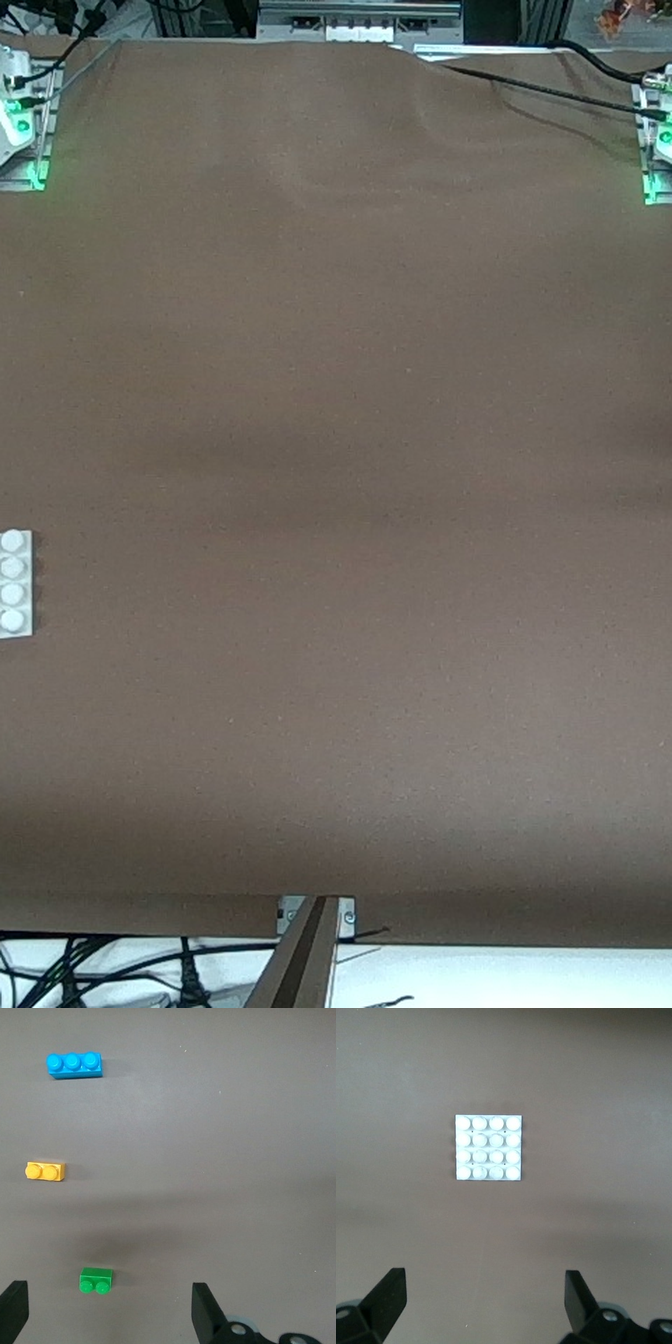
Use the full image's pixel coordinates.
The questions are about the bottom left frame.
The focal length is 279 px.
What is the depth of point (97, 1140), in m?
0.547
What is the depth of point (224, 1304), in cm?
60.2
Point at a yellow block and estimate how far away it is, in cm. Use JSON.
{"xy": [44, 1171], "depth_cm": 51.2}
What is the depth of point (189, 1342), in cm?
61.5
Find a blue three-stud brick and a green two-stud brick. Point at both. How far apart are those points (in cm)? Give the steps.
Blue three-stud brick: pixel (74, 1065), depth ≈ 48.1 cm
Green two-stud brick: pixel (96, 1279), depth ≈ 55.9 cm
Offset in the image plane ≈ 40.2 cm
Depth offset = 55.9 - 48.1 = 7.8 cm
Distance = √(offset in the image plane² + depth offset²) = √(40.2² + 7.8²) = 40.9 cm
